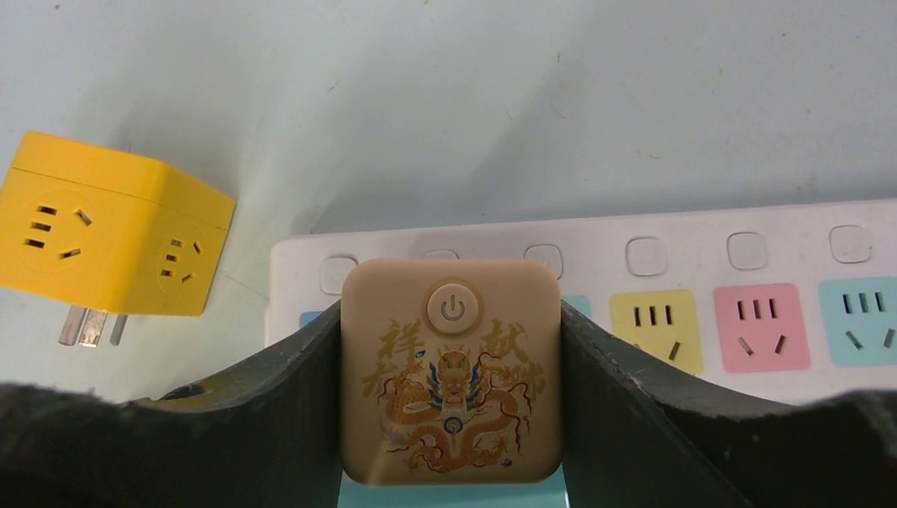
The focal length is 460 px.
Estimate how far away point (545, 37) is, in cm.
23.5
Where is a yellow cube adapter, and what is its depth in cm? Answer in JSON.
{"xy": [113, 232], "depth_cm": 16.3}
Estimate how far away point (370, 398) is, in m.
0.11
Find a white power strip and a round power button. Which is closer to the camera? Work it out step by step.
White power strip: pixel (749, 293), depth ≈ 18.2 cm
Round power button: pixel (453, 306), depth ≈ 11.4 cm
Depths: 11.4 < 18.2
Closer to the camera: round power button
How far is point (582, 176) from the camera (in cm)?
22.3
